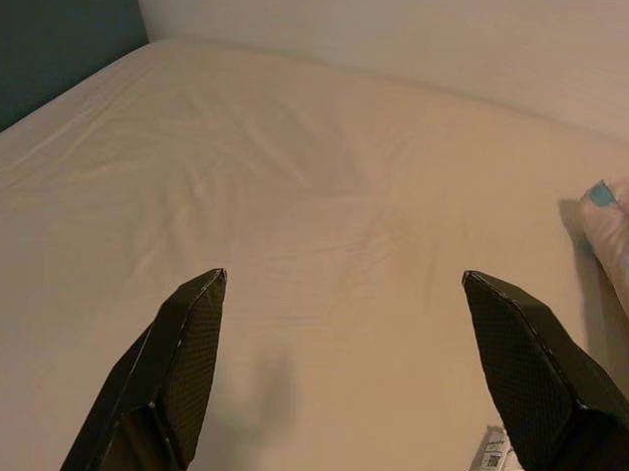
the small white scrap near (489, 457) vs the surface at (243, 80) nearer = The small white scrap near (489, 457)
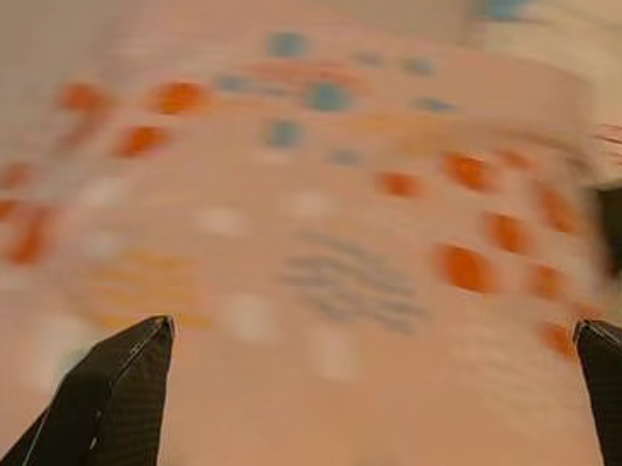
the surface at (465, 424) vs the surface at (134, 39) nearer = The surface at (465, 424)
